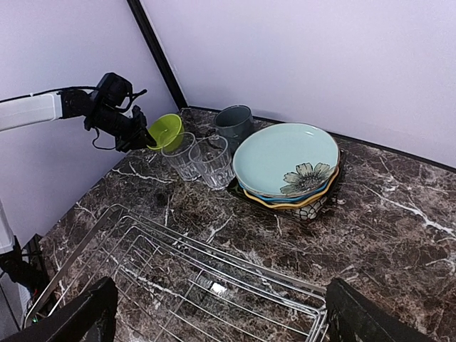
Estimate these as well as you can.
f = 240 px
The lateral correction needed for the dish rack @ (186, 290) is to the left.
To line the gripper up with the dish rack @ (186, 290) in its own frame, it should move 6.1 cm to the left and 25.9 cm down.
